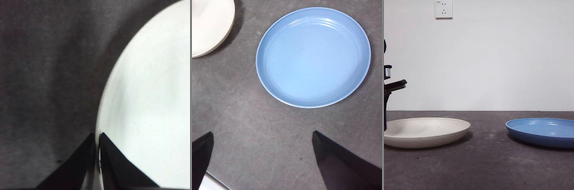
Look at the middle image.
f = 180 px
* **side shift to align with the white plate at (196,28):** Left 164 mm
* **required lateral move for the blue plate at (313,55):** Right
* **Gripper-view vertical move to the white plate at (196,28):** Up
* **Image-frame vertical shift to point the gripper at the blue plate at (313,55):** Up
